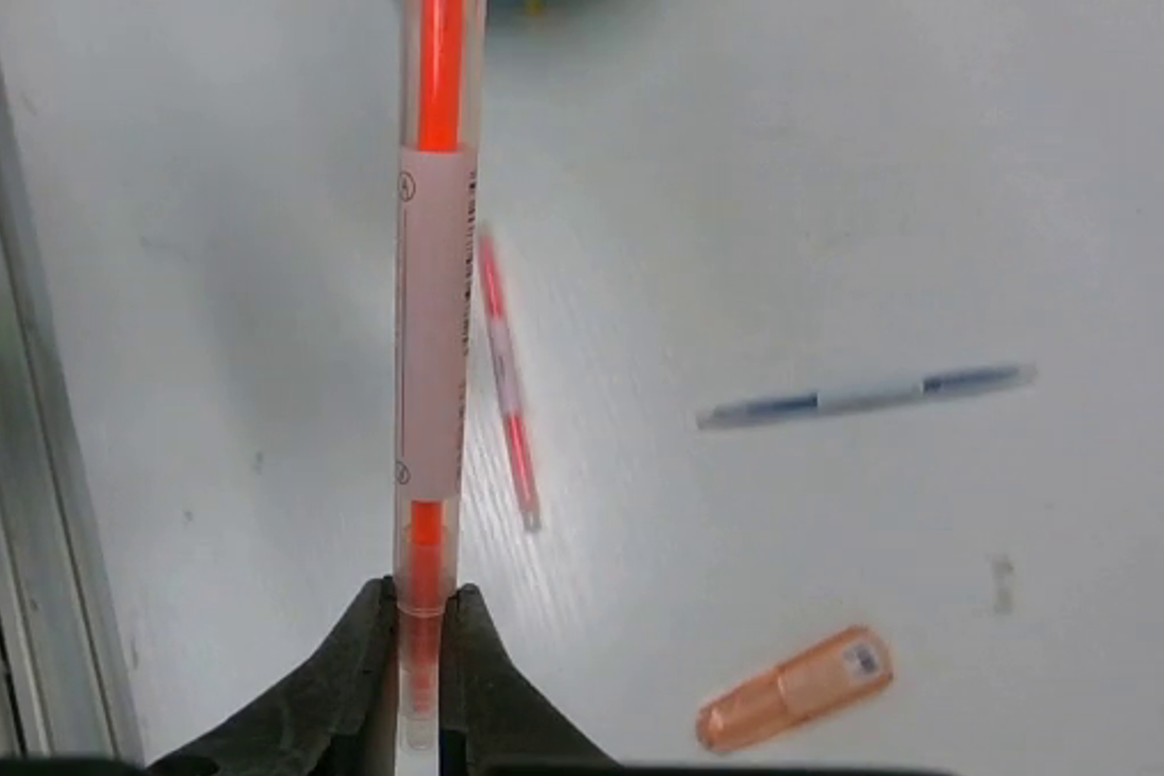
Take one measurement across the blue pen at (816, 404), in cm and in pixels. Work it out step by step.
Actual span ≈ 15.5 cm
Edges: (698, 421), (1034, 373)
Span in pixels = √((1034 − 698)² + (421 − 373)²) = 339 px
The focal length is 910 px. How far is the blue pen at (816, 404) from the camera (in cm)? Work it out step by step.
Distance from the camera = focal length × actual span / span in pixels = 910 × 15.5 / 339 = 41.6 cm
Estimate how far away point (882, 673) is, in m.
0.375
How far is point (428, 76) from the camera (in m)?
0.097
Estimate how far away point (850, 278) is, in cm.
42.5
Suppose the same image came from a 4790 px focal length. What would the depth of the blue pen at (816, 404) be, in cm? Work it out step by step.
Distance from the camera = focal length × actual span / span in pixels = 4790 × 15.5 / 339 = 219.0 cm
